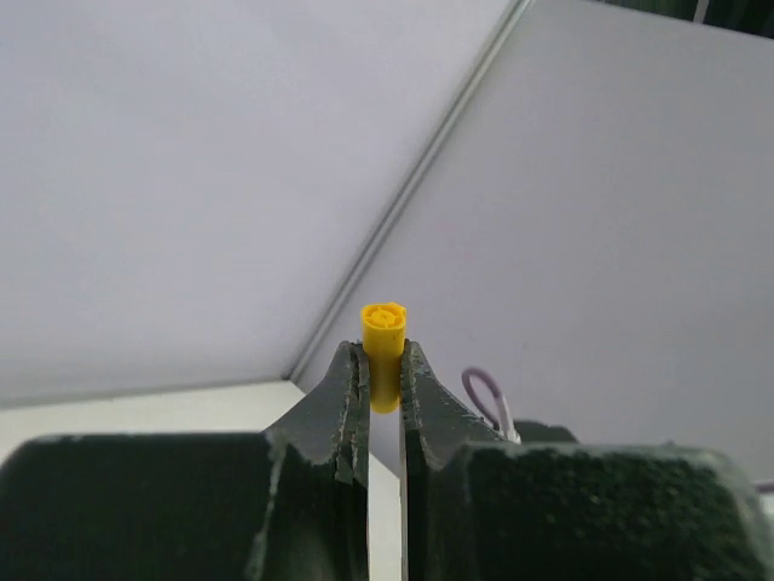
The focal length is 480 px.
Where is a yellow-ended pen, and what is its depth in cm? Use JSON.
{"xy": [382, 320], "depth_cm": 13.1}
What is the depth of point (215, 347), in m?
0.78
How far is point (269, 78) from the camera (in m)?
0.58
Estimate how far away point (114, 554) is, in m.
0.03
